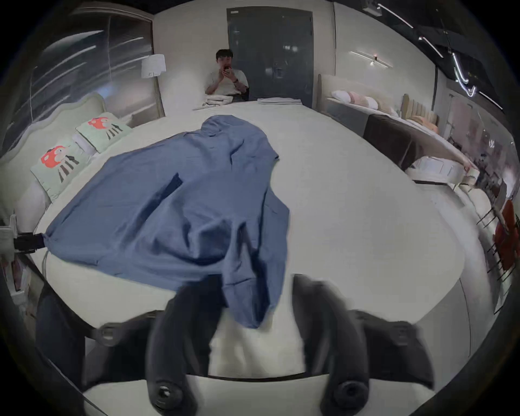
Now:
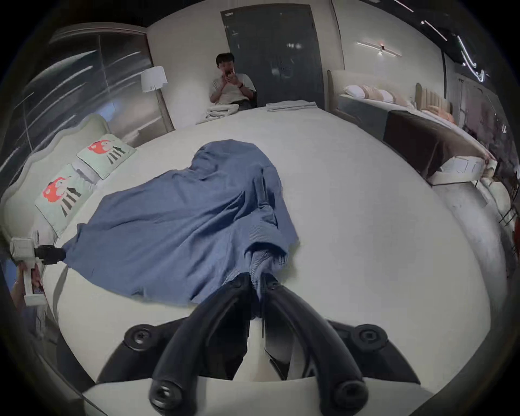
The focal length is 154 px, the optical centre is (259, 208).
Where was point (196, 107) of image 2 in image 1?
[190, 97]
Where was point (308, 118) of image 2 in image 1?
[293, 111]
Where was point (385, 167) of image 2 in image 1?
[347, 140]
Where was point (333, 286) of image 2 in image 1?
[304, 180]
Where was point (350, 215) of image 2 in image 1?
[315, 155]
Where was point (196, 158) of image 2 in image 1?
[205, 123]
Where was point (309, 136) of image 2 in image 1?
[292, 120]
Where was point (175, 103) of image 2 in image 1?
[169, 93]
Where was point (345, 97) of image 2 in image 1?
[332, 100]
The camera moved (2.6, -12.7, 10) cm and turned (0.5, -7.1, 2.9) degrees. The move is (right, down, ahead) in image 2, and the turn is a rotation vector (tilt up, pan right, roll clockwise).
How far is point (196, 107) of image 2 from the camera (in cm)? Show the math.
Same point in image 1: (190, 97)
Lens distortion: too large to triangulate
Depth ≈ 213.2 cm
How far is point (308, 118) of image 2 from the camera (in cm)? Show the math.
Same point in image 1: (293, 111)
Lens distortion: too large to triangulate
Depth ≈ 55.3 cm
